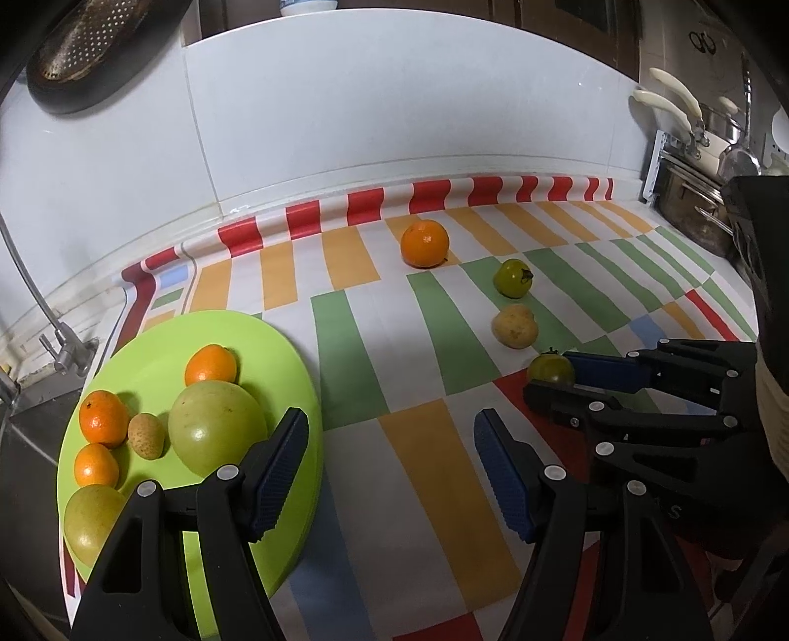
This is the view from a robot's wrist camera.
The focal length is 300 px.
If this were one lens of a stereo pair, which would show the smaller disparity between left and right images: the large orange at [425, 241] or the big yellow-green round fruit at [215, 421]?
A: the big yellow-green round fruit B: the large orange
B
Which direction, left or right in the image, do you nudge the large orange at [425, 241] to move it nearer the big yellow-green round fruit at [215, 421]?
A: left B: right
A
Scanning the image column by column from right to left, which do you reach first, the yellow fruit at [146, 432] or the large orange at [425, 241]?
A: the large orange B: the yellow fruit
A
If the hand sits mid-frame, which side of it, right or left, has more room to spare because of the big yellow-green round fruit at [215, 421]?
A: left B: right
B
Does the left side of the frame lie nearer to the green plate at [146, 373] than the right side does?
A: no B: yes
B
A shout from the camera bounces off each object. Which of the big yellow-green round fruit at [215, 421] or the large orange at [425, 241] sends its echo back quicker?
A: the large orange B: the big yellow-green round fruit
B
